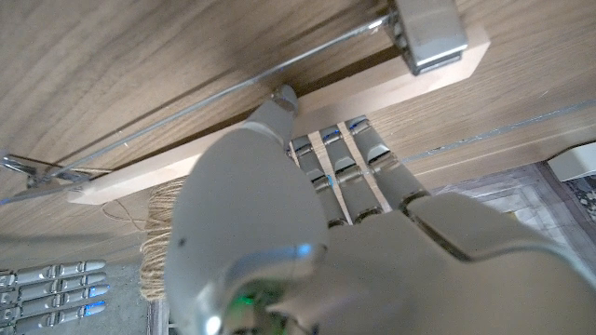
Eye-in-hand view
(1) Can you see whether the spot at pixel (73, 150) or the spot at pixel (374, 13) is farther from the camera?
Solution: Farther: the spot at pixel (73, 150)
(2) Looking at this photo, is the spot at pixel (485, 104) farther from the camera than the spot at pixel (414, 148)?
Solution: No
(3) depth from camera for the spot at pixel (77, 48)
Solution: Somewhere near 0.105 m.
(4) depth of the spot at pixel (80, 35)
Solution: Estimated at 0.101 m.
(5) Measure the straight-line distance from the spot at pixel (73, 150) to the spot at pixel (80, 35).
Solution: Around 0.113 m, point to point.
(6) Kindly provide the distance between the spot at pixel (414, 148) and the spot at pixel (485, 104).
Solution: I'd say 0.078 m.
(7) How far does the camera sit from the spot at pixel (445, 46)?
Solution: Its depth is about 0.086 m.
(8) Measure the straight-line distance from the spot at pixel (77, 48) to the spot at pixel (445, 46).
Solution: It's about 0.174 m.
